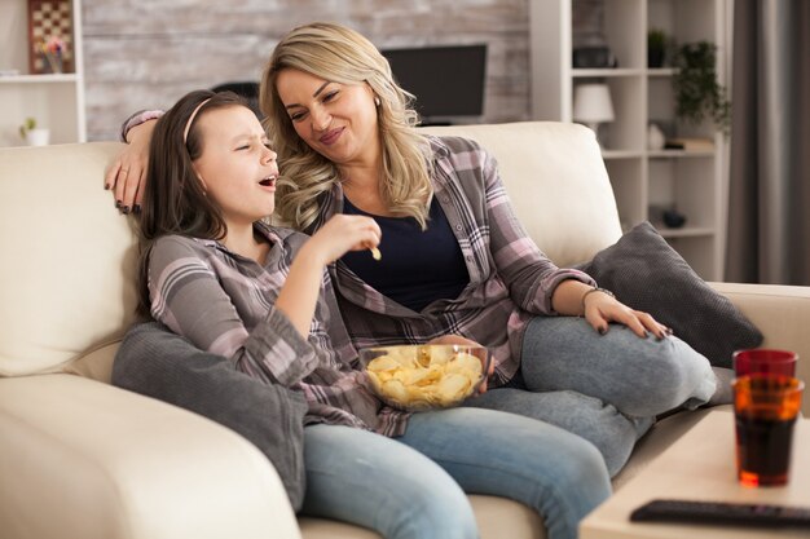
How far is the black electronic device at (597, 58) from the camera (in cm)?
530.9
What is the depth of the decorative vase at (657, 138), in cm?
543.0
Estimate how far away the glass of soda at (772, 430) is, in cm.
137.1
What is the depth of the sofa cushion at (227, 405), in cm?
167.4
